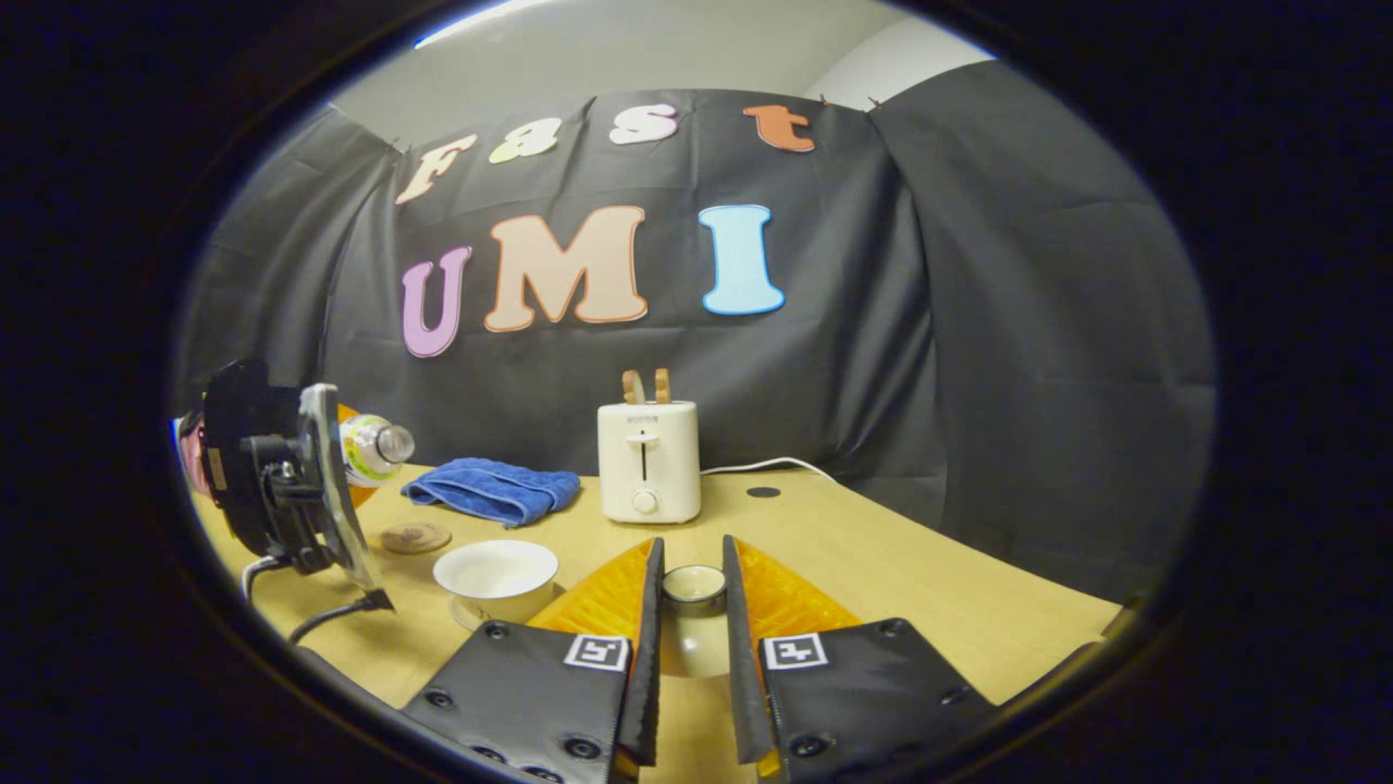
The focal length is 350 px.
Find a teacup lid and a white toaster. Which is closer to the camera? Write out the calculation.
Teacup lid: at (693, 588), depth ≈ 11.5 cm
White toaster: at (649, 461), depth ≈ 43.4 cm
Comparison: 11.5 < 43.4
Closer to the camera: teacup lid
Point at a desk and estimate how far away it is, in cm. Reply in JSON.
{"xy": [871, 555], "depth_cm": 29.8}
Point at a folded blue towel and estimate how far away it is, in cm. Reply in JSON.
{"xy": [490, 490], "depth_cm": 43.0}
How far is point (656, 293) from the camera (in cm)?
75.3
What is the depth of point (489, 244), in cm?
69.7
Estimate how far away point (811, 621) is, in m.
0.074
